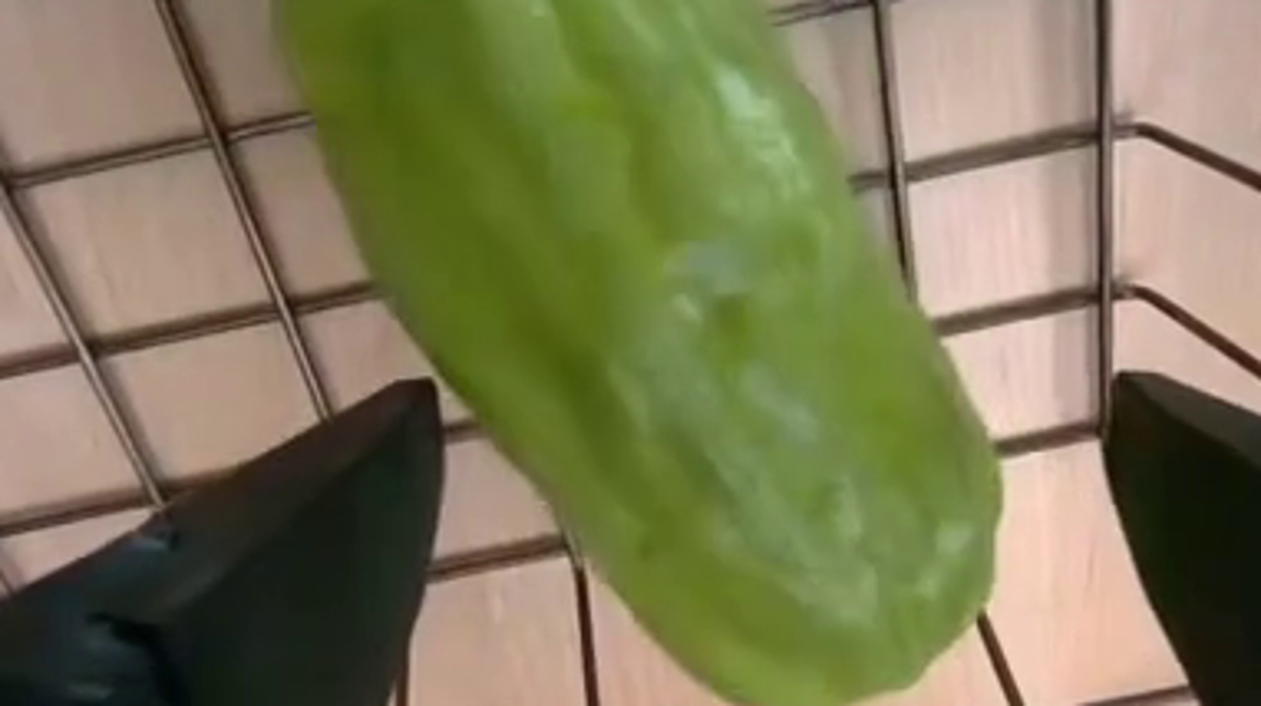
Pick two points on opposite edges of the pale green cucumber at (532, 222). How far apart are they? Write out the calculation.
Physical size ≈ 4.6 cm
Edges: (386, 302), (801, 77)
Apparent size = √((801 − 386)² + (302 − 77)²) = 472 px
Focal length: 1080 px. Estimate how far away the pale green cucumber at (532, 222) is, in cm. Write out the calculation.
Distance = focal length × physical size ÷ apparent size = 1080 × 4.6 ÷ 472 = 10.5 cm
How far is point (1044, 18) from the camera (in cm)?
13.9
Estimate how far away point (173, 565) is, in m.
0.069
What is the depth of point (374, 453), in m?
0.088
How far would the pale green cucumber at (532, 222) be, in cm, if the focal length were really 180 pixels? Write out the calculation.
Distance = focal length × physical size ÷ apparent size = 180 × 4.6 ÷ 472 = 1.8 cm
